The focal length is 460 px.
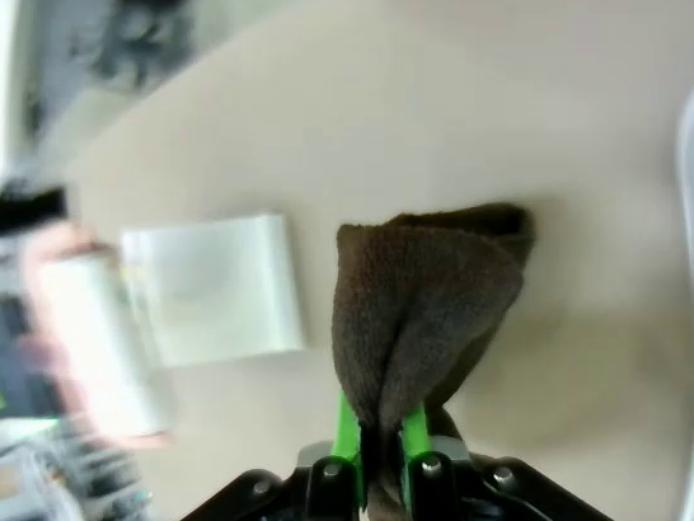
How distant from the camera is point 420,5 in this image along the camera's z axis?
0.262 meters

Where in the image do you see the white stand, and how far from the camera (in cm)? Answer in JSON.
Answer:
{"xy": [216, 289], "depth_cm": 35.5}

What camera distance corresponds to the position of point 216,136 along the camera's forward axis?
0.404 m

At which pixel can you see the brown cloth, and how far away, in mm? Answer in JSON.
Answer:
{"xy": [427, 292], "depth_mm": 125}

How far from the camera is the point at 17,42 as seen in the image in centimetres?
112.8

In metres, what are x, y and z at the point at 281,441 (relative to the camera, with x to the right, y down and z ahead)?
(-0.062, 0.169, 0.409)

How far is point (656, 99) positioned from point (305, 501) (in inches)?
9.21

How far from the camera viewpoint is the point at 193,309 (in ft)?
1.153

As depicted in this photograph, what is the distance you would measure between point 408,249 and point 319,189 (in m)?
0.219

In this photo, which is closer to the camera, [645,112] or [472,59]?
[645,112]

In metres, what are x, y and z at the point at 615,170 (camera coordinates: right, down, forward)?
(0.138, -0.047, 0.208)

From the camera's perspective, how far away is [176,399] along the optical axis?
0.532 meters

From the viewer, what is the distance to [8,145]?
1121 mm

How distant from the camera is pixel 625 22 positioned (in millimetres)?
189

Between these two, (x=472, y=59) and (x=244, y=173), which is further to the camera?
(x=244, y=173)

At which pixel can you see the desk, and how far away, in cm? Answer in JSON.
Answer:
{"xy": [376, 104], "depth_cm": 29.4}

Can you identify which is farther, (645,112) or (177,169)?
(177,169)

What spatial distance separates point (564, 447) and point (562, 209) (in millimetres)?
142

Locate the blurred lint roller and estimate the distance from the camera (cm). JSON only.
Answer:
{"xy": [101, 332], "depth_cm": 23.6}

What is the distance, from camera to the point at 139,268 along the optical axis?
344 millimetres

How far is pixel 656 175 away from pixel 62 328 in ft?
1.101
